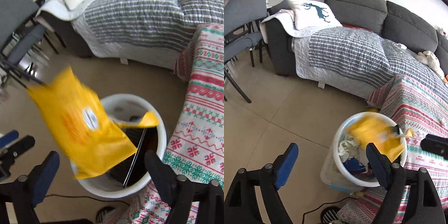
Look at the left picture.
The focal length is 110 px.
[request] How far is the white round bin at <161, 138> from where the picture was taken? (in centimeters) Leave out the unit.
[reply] 17.7
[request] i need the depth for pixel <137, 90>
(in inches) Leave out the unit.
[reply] 23.9
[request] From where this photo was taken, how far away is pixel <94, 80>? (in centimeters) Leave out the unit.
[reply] 79.1
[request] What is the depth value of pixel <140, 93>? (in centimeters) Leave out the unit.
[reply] 59.3
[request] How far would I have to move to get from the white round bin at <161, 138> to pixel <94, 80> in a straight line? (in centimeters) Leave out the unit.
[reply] 70.2
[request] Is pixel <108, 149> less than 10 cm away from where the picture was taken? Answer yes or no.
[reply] No
